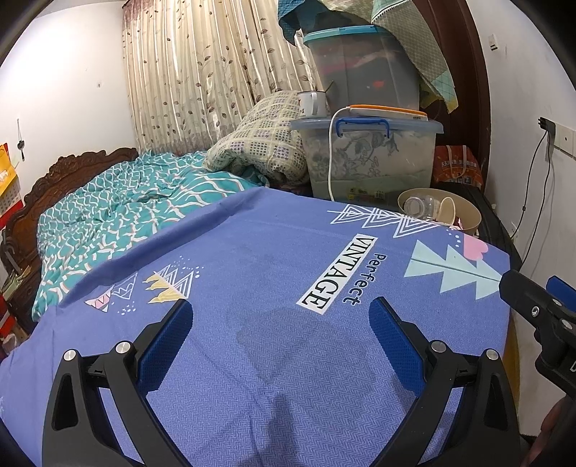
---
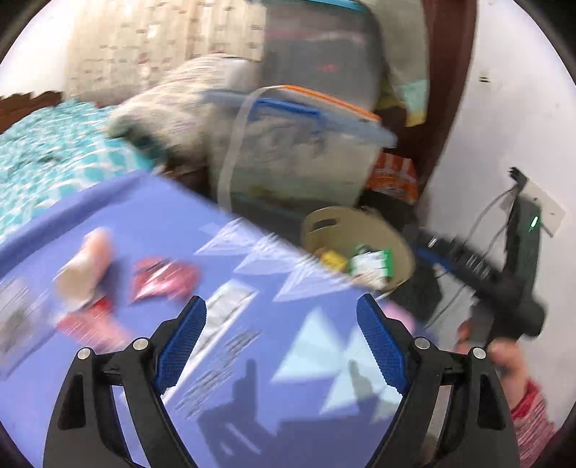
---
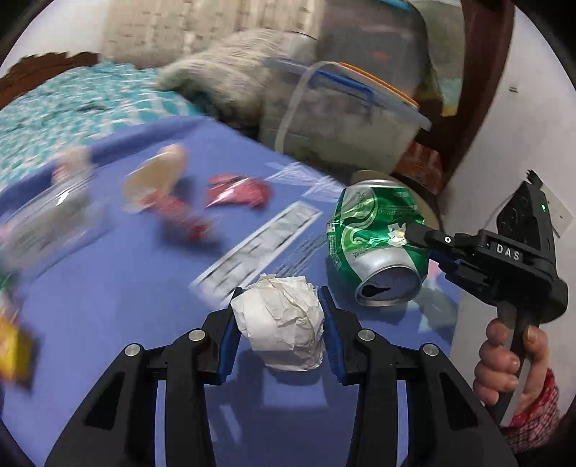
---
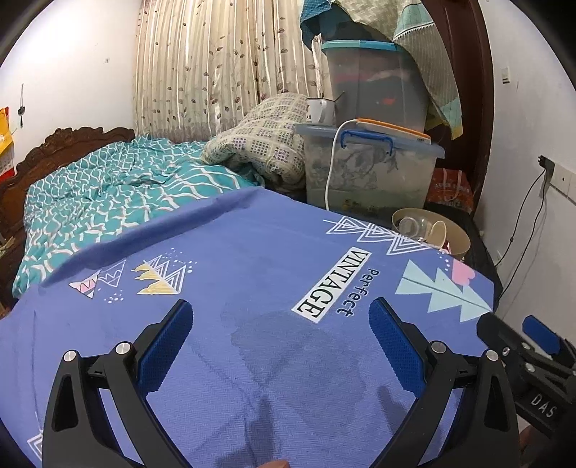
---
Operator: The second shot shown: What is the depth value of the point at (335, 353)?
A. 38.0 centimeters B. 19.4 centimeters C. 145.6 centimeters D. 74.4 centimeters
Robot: B
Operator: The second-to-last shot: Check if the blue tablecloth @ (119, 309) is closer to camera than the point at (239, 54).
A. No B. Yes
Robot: B
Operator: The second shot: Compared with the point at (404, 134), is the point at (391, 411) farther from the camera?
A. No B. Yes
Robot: A
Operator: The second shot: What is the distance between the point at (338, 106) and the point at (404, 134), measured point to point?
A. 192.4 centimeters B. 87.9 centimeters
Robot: B
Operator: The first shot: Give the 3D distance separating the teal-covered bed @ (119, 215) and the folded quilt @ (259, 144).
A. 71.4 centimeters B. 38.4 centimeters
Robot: A
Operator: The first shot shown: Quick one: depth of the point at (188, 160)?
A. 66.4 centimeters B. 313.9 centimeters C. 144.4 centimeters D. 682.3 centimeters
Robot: C
